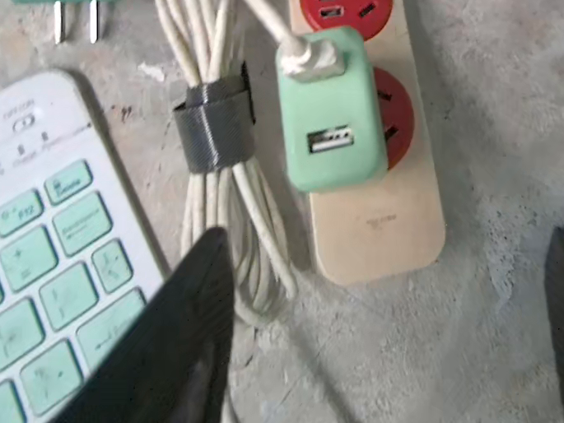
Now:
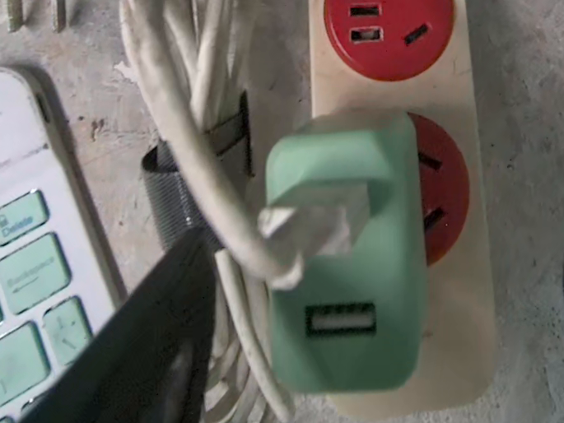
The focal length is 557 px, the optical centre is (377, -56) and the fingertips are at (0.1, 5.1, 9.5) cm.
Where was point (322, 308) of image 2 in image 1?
[318, 134]
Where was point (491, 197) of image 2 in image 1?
[433, 139]
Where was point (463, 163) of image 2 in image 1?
[408, 98]
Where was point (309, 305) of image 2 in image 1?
[309, 132]
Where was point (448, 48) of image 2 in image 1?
[390, 19]
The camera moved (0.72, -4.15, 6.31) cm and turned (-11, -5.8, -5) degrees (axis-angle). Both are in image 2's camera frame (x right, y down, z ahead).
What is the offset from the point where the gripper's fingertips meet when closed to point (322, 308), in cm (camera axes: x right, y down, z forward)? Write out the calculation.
In image 1: (318, 134)
Lens distortion: small
Corrected for the turn = (318, 134) rotated by (11, 5.8, 5) degrees = (365, 17)
Disparity in y = 17 − 308 = -291 px
Pixels from centre = 17 − (-56) = 73 px
Depth = (focal length × move down − pixels from centre × move ahead) / disparity = (557 × (-4.15) − 73 × 6.31) / (-291) = (-2311.55 − 460.63) / (-291) = -2772.18 / (-291) = 9.5 cm
Right of the camera ≈ -0.9 cm
Down from the camera ≈ 5.8 cm
Offset = (right, down, depth) − fingertips = (-0.9, 5.8, 9.5) − (0.1, 5.1, 9.5) = (-1.0, 0.7, 0.0) cm
If I closed now, would that point be between the fingertips? yes
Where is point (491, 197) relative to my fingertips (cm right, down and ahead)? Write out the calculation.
In image 1: (433, 139)
Lens distortion: small
Corrected for the turn = (433, 139) rotated by (11, 5.8, 5) degrees = (475, 33)
Disparity in y = 33 − 197 = -164 px
Pixels from centre = 33 − (-56) = 89 px
Depth = (focal length × move down − pixels from centre × move ahead) / disparity = (557 × (-4.15) − 89 × 6.31) / (-164) = (-2311.55 − 561.59) / (-164) = -2873.14 / (-164) = 17.5 cm
Right of the camera ≈ 3.6 cm
Down from the camera ≈ 7.4 cm
Offset = (right, down, depth) − fingertips = (3.6, 7.4, 17.5) − (0.1, 5.1, 9.5) = (3.5, 2.3, 8.0) cm
If I closed now, would that point be between the fingertips? no
